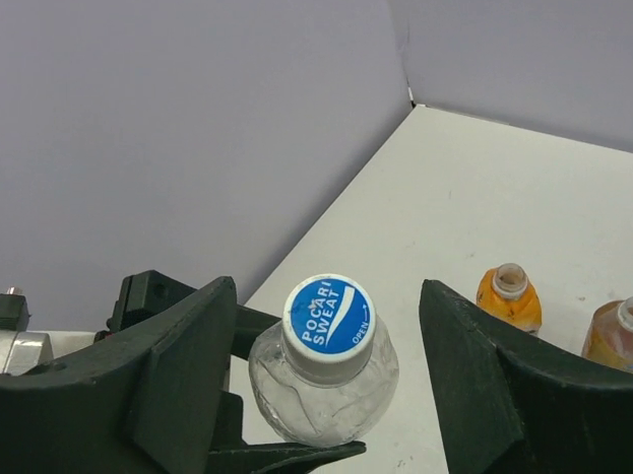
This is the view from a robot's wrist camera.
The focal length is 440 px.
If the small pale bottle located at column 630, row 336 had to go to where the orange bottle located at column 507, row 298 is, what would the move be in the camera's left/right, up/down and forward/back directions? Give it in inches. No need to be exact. 4 left, 1 up, 1 forward
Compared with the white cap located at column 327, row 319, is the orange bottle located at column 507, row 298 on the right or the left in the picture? right
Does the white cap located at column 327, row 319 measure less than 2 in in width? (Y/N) Y.
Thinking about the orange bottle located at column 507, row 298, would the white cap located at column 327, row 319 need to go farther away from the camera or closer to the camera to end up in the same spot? farther
